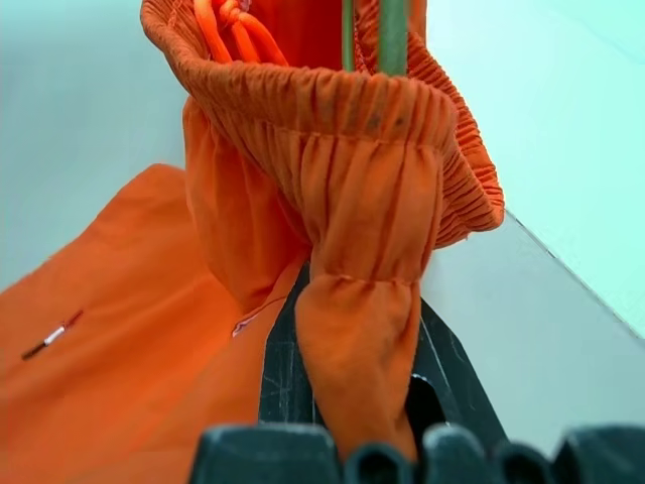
### For this image, determine the depth of the point at [415, 322].
About 0.063 meters.

### which one closer to camera, the point at [107, 253] or the point at [171, 466]?
The nearer one is the point at [171, 466].

### How far does the point at [337, 139] sit from the point at [142, 248]?
0.214 meters or so.

### In this picture, how far from the camera is the point at [142, 248]?
About 0.243 meters.

### I want to know how far the point at [415, 322] is from the point at [20, 390].
Close to 0.216 meters.

